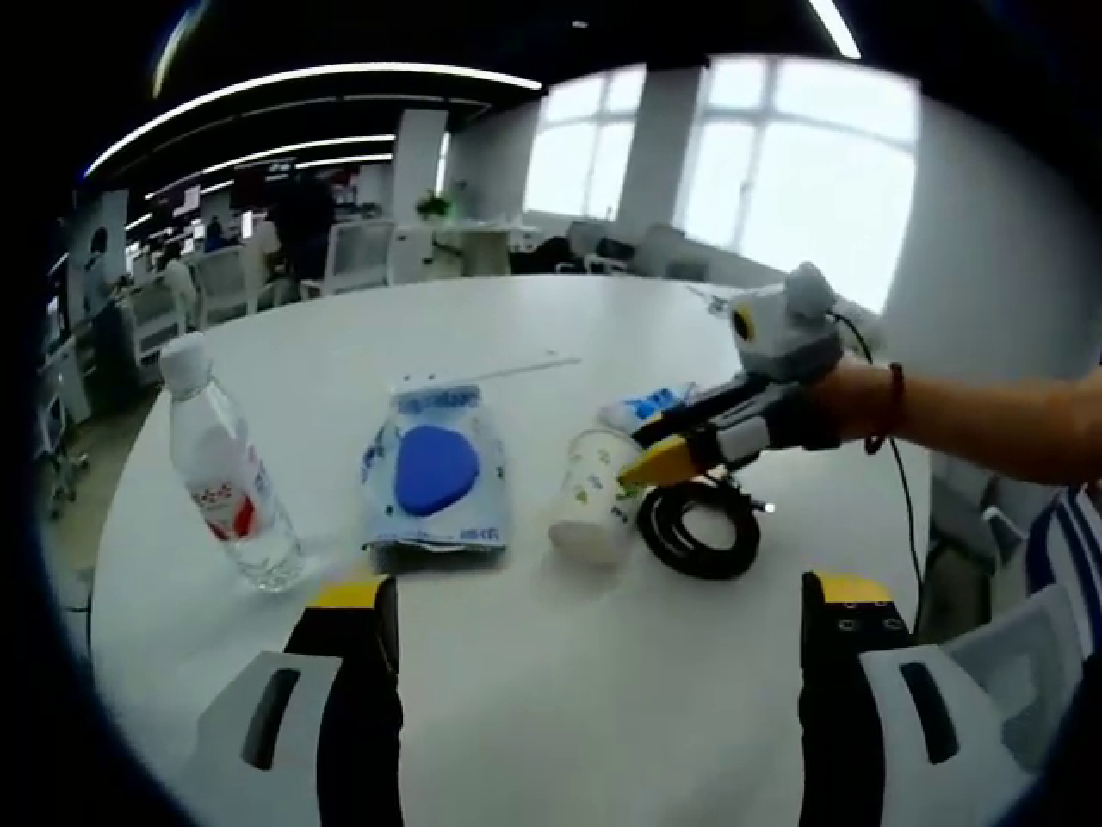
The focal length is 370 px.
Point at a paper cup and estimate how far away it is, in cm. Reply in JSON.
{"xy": [591, 529], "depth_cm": 22.6}
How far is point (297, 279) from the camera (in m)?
1.60
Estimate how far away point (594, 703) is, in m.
0.17
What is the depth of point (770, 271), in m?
2.13
